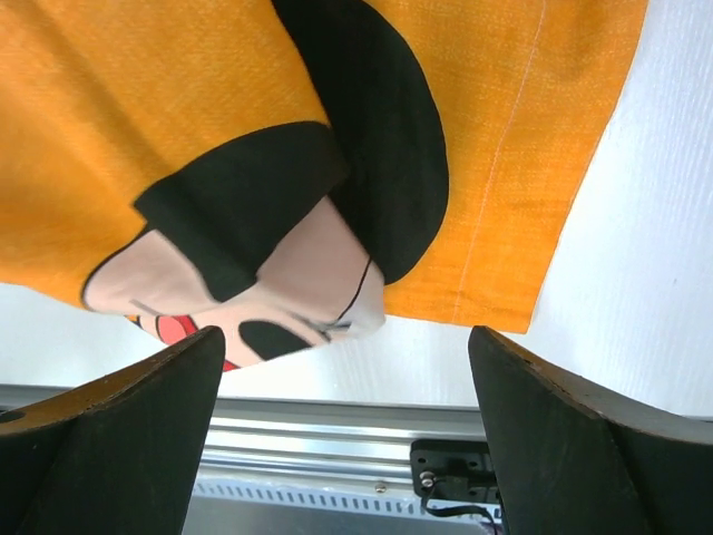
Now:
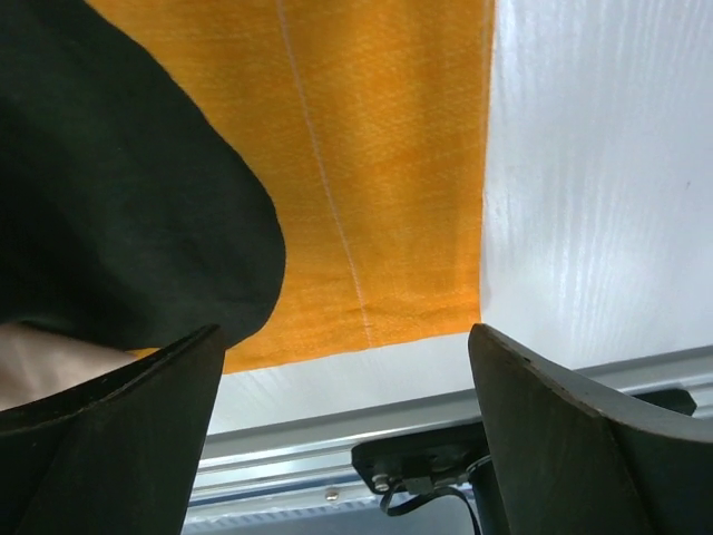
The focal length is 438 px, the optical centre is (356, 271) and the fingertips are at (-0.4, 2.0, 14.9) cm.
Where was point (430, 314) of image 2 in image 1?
[498, 310]
